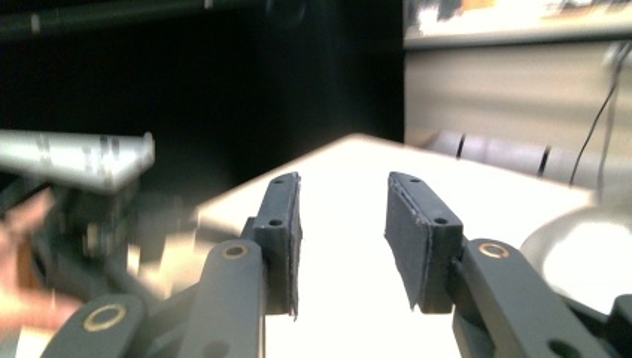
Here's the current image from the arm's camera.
Question: Could you estimate how far the table @ x=351, y=224 is from the camera? Use a full sentence.
Answer: The camera sees the table @ x=351, y=224 at a depth of 0.428 meters.

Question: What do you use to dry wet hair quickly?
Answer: A hair dryer.

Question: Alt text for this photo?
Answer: Two dark grey gripper jaws are held open in front of a blurry white surface.

Question: Camera distance of the spot at pixel x=470, y=146? Use a full sentence.
Answer: From the lens, the spot at pixel x=470, y=146 is about 1.949 meters away.

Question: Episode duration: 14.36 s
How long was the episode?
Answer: The episode lasted 14.36 s.

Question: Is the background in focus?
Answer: No, the background is blurry while the gripper's jaws are fairly sharp.

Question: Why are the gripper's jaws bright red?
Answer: They're dark grey, not red.

